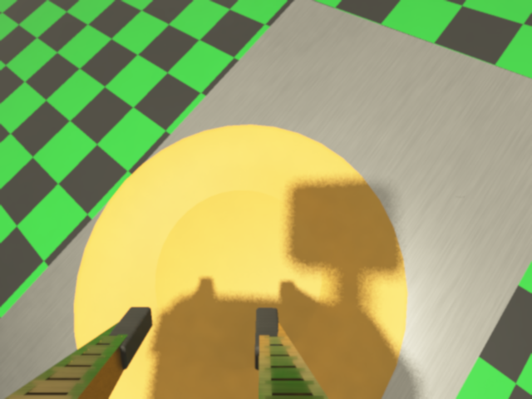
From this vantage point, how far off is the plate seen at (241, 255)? Roughly 7.1 inches.
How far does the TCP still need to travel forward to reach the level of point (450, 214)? 2.8 inches or so.
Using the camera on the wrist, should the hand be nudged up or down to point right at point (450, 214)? Move the hand up.
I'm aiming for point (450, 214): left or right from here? The answer is right.
